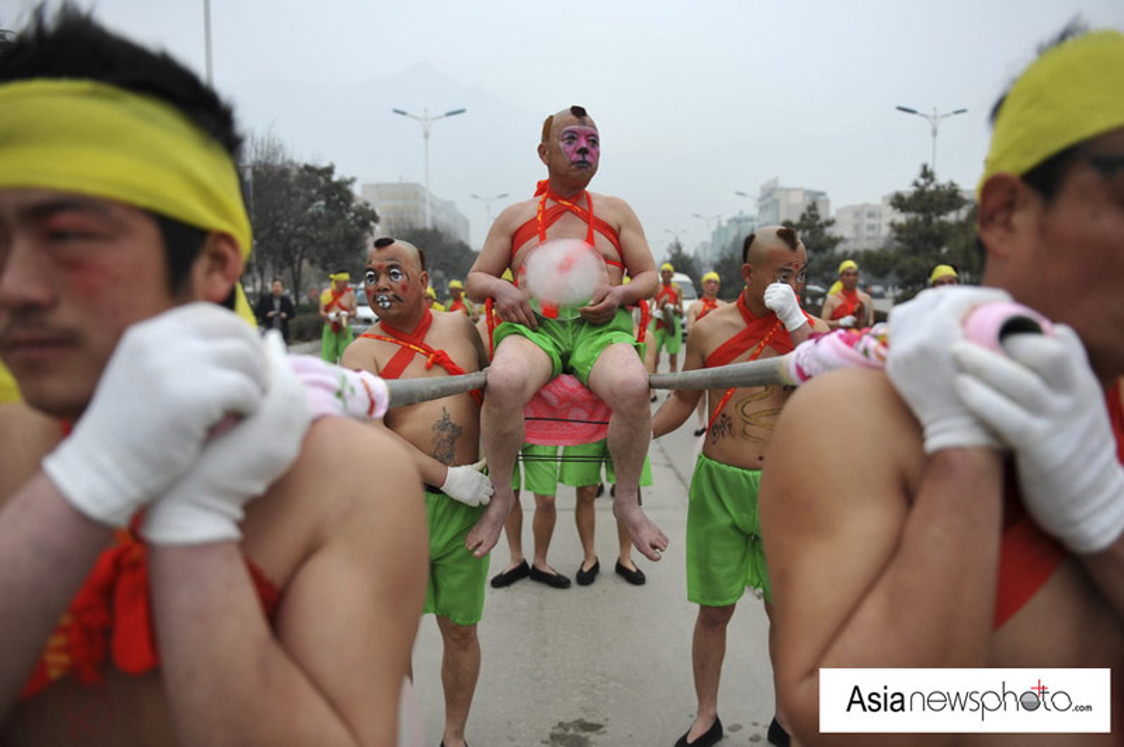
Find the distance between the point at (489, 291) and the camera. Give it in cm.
Maybe 259 cm.
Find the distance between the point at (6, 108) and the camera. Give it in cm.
Maybe 96 cm.
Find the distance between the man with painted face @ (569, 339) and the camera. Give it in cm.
Maybe 259 cm.
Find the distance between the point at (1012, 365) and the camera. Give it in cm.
Maybe 96 cm.
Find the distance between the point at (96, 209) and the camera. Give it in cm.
Maybe 95 cm.
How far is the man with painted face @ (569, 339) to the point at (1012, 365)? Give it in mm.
Estimated: 1693 mm.
